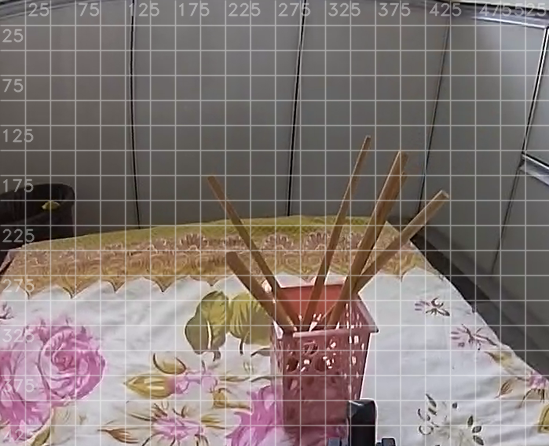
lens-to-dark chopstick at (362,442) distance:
4 inches
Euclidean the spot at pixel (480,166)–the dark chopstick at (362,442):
45 inches
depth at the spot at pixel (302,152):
50 inches
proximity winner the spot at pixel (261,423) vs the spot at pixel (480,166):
the spot at pixel (261,423)
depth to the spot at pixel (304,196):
52 inches
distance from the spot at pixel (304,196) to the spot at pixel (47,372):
38 inches
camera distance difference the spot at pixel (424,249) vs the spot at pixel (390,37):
8 inches
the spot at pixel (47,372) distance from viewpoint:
18 inches
